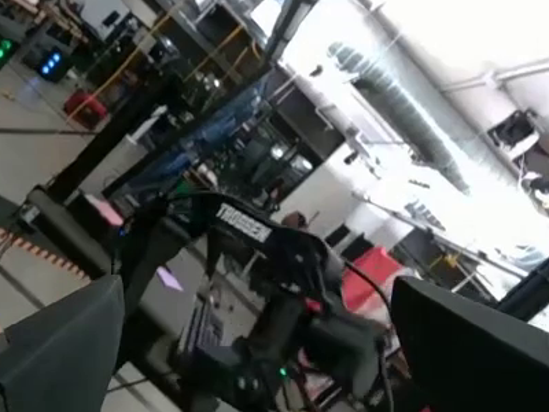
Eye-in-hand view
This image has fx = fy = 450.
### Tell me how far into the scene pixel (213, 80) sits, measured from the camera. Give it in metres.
4.51 metres

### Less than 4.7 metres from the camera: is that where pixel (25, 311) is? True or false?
true

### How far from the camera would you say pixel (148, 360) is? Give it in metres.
0.96 metres

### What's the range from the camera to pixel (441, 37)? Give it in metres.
3.86 metres

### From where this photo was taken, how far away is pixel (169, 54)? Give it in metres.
4.48 metres

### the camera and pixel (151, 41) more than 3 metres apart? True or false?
true

